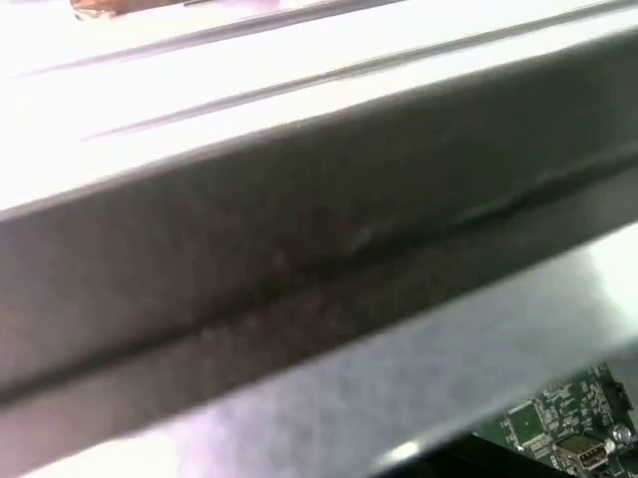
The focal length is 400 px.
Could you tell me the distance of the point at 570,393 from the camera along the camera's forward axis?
0.593 feet

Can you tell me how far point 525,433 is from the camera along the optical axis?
17.4cm

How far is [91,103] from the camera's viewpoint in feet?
0.617

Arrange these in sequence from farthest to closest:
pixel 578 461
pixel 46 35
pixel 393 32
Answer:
pixel 393 32 → pixel 46 35 → pixel 578 461

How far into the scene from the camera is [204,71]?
20.0 cm

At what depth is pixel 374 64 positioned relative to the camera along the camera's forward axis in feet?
0.699

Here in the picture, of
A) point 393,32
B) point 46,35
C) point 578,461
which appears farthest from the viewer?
point 393,32

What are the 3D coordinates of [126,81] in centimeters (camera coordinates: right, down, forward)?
(-9.4, -8.0, 19.2)

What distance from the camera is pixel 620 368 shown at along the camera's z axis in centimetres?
20.0

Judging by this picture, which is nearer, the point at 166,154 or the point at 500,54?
the point at 166,154

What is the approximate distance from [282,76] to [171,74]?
2.18 inches

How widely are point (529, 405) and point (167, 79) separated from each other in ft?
0.759

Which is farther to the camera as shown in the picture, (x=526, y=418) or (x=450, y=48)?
(x=450, y=48)

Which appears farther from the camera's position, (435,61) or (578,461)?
(435,61)

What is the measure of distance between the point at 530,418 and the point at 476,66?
0.605ft

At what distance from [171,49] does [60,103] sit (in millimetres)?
59

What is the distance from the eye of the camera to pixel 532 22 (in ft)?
0.756

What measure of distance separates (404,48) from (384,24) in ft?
0.059

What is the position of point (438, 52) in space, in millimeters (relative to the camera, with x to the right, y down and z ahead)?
(68, -107, 219)

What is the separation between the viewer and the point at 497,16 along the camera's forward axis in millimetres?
228

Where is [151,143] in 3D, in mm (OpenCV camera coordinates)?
(-79, -48, 188)

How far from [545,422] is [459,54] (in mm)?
194

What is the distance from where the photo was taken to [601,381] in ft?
0.604
